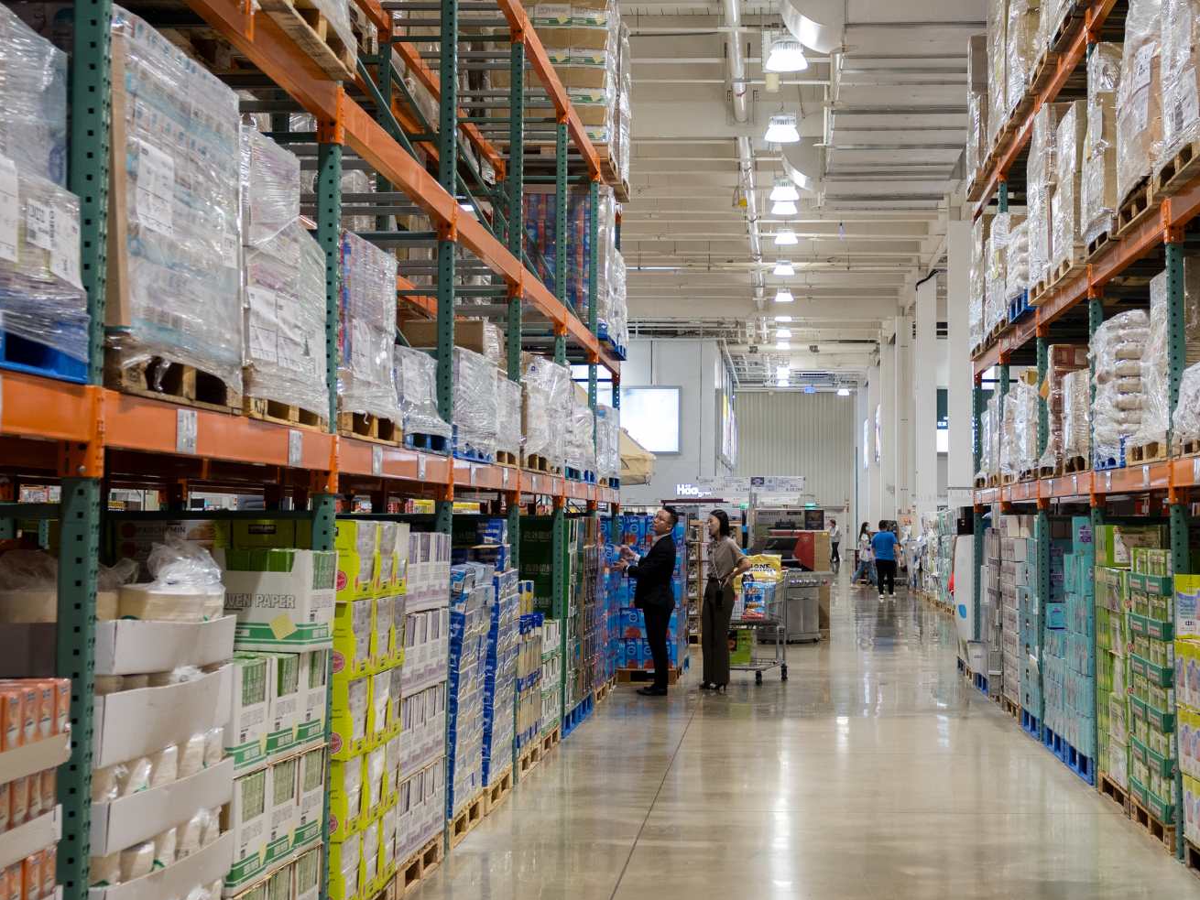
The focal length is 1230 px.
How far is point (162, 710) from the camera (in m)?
3.219
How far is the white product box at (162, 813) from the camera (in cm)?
319.9
